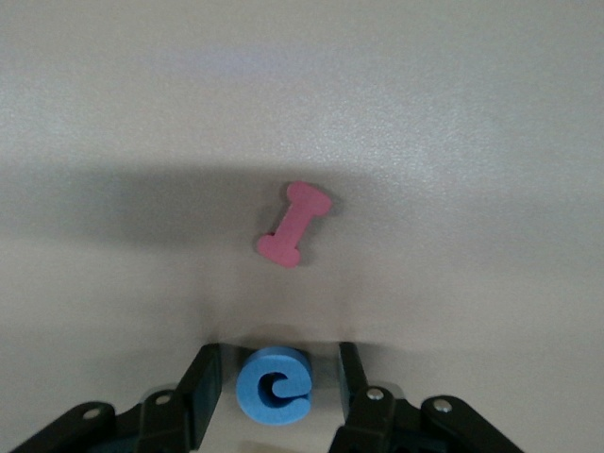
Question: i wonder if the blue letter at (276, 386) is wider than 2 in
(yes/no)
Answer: no

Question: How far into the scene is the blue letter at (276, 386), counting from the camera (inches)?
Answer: 5.8

